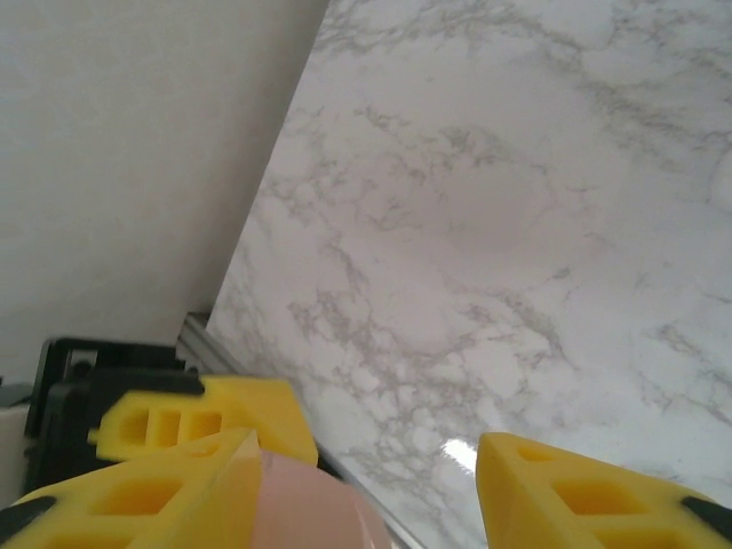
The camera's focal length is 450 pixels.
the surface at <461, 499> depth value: 39.2 cm
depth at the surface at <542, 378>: 36.6 cm
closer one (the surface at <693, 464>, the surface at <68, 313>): The surface at <693, 464>
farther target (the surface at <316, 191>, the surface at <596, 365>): The surface at <316, 191>
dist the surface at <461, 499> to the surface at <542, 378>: 13.1 cm
